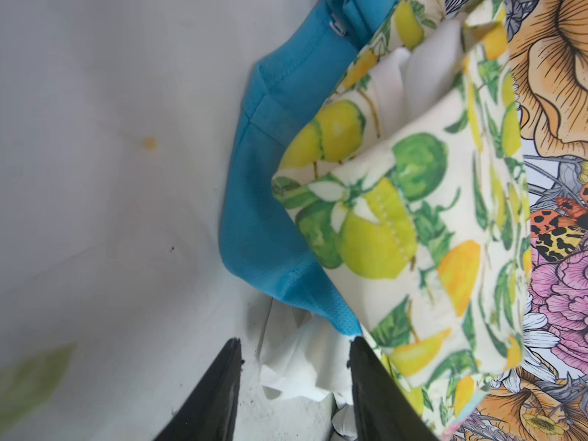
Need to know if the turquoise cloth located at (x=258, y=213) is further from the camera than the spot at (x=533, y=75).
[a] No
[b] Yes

[a] No

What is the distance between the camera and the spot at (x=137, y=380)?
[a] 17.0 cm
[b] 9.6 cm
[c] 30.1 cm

[b] 9.6 cm

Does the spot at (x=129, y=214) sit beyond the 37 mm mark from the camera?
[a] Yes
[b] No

[a] Yes

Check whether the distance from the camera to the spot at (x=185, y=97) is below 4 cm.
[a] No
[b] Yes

[a] No

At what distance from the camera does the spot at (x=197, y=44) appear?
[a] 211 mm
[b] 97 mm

[b] 97 mm

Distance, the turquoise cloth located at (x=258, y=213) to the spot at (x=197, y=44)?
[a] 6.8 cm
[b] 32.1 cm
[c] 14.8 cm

[a] 6.8 cm

